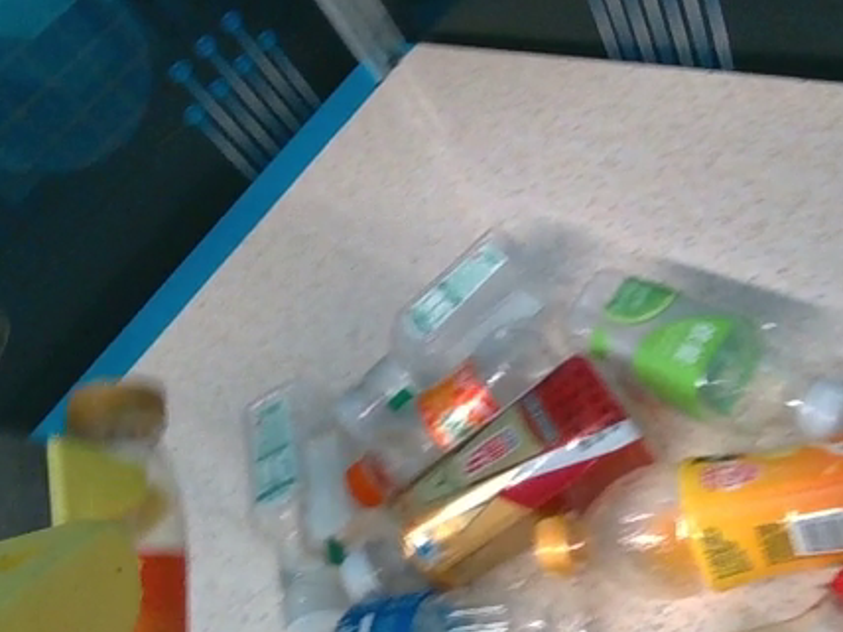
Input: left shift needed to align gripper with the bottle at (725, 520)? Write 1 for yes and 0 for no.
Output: 0
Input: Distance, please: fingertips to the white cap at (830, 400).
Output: Around 32.0 cm to the white cap at (830, 400).
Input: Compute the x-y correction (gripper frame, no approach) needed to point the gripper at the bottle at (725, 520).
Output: It's 9.6 cm right and 17.8 cm down in the gripper's frame.
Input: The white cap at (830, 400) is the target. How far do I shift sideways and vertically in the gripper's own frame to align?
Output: It's 15.5 cm right and 14.8 cm down.
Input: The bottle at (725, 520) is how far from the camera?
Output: 34.1 cm or so.
